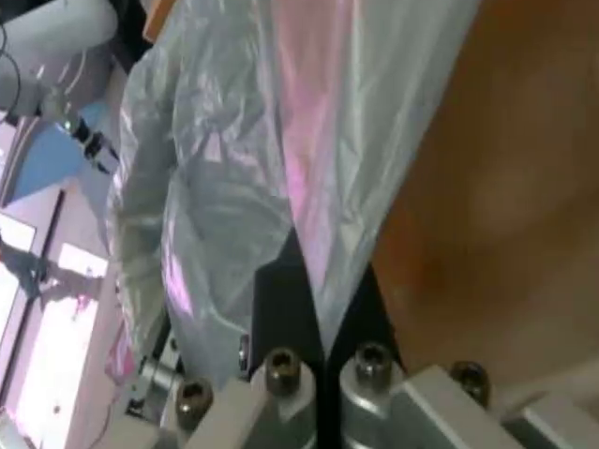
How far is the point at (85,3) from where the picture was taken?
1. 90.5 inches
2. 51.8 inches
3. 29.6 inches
2.
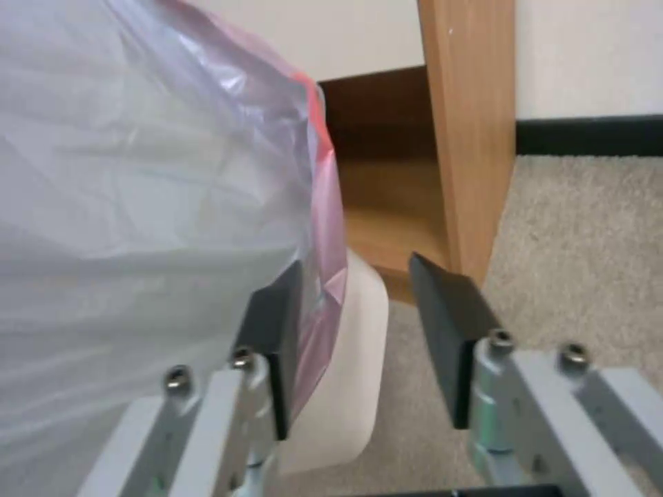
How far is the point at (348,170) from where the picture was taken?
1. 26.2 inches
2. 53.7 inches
1.
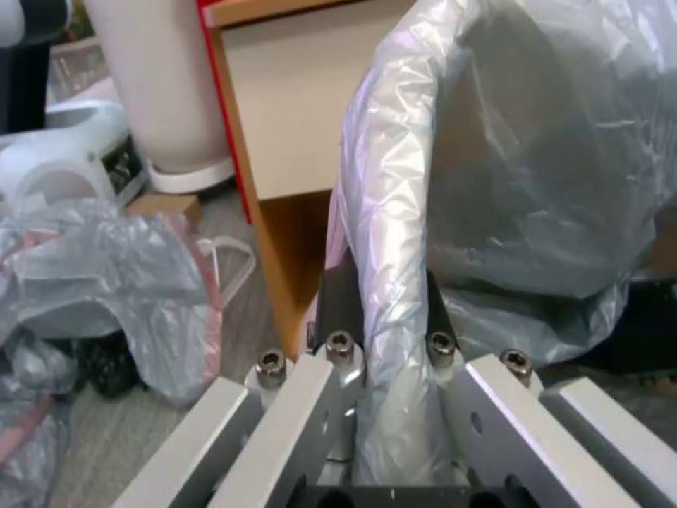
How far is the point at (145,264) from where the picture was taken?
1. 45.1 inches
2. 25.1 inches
2.
